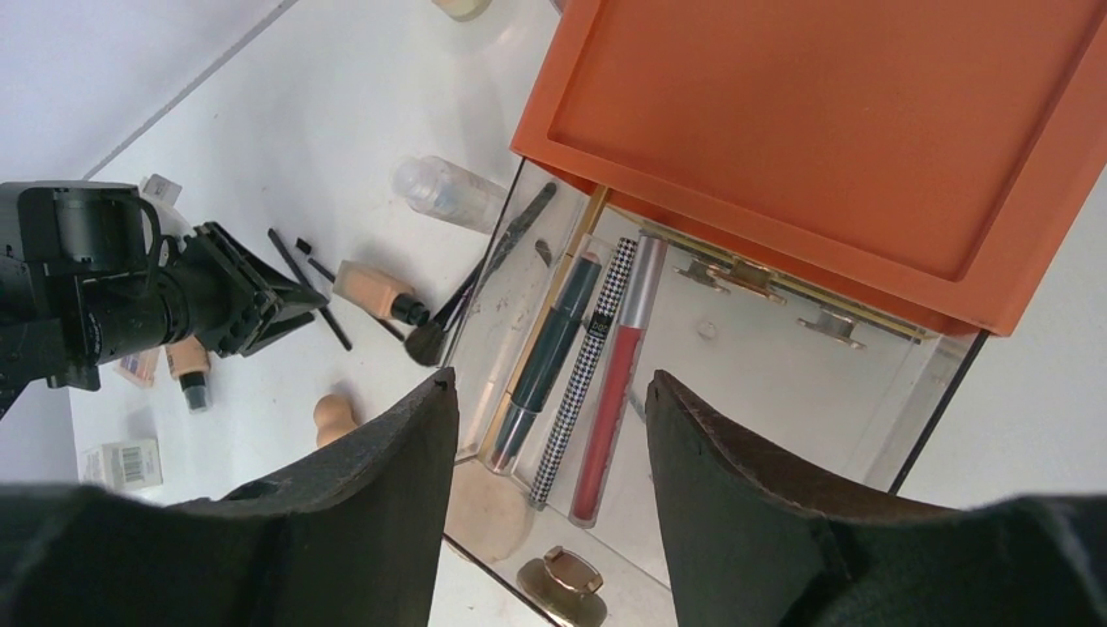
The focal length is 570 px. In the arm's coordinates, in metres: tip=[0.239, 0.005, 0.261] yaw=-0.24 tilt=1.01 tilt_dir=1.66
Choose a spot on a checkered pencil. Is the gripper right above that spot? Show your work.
Checkered pencil: pixel (612, 288)
Spot straight below the gripper: (728, 352)
Offset right in the image ≈ -0.021 m
Offset up in the image ≈ 0.032 m
Image right, in the arm's axes = (cos(yaw), sin(yaw)) = (cos(-0.24), sin(-0.24)) = (0.971, -0.238)
Image up, in the arm's axes = (-sin(yaw), cos(yaw)) = (0.238, 0.971)
Move = offset right · image right + offset up · image up = -0.021 · (0.971, -0.238) + 0.032 · (0.238, 0.971) = (-0.013, 0.036) m
New position = tip + move = (0.239, 0.005) + (-0.013, 0.036) = (0.226, 0.041) m
Distance to move = √((-0.013)² + 0.036²) = 0.038 m
Lined up (within 0.02 m)? 0.038 ≥ 0.02, so no
